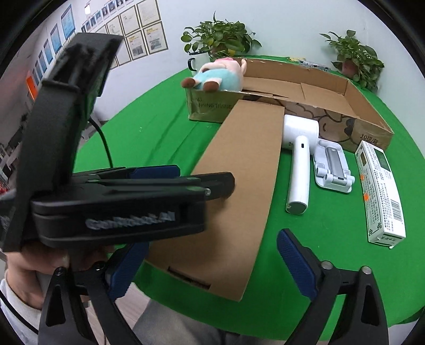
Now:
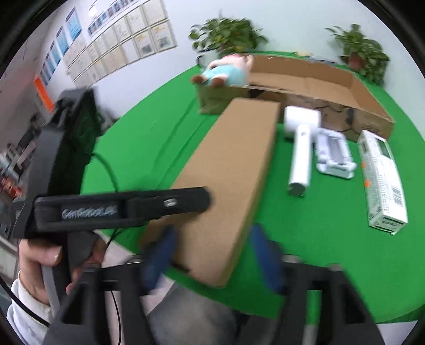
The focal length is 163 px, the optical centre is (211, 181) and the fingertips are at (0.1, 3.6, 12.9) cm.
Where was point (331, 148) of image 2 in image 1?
[330, 160]
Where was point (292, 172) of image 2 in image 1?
[292, 187]
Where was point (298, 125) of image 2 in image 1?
[298, 136]
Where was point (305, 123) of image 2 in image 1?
[305, 134]
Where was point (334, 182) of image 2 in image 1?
[334, 197]
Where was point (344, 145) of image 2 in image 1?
[343, 157]
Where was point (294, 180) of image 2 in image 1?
[294, 198]
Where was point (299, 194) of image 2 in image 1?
[299, 212]
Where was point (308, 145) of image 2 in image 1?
[307, 158]
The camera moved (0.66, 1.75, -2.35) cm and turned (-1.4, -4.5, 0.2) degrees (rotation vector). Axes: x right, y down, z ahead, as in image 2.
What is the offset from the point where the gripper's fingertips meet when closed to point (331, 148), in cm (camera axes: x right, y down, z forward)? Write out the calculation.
In image 1: (330, 160)
Lens distortion: large, but it has little effect on this depth
With the camera's turn undone = (330, 160) rotated by (1.4, 4.5, -0.2) degrees = (351, 154)
Disparity in x = 351 - 331 = 20 px
Pixels from centre = 351 - 211 = 140 px
Depth = (focal length × move right - pixels from centre × move ahead) / disparity = (163 × 0.66 - 140 × (-2.35)) / 20 = (107.58 - (-329)) / 20 = 436.58 / 20 = 21.8 cm
Right of the camera ≈ 20.4 cm
Down from the camera ≈ -5.7 cm
Offset = (right, down, depth) - fingertips = (20.4, -5.7, 21.8) - (0.1, 3.6, 12.9) = (20.3, -9.3, 8.9) cm
If I closed now, would that point be between the fingertips? no
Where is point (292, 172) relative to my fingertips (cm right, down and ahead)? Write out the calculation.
In image 1: (292, 187)
Lens distortion: small
With the camera's turn undone = (292, 187) rotated by (1.4, 4.5, -0.2) degrees = (309, 183)
Disparity in x = 309 - 292 = 17 px
Pixels from centre = 309 - 211 = 98 px
Depth = (focal length × move right - pixels from centre × move ahead) / disparity = (163 × 0.66 - 98 × (-2.35)) / 17 = (107.58 - (-230.3)) / 17 = 337.88 / 17 = 19.9 cm
Right of the camera ≈ 11.0 cm
Down from the camera ≈ -1.2 cm
Offset = (right, down, depth) - fingertips = (11.0, -1.2, 19.9) - (0.1, 3.6, 12.9) = (10.9, -4.8, 7.0) cm
If I closed now, would that point be between the fingertips? no
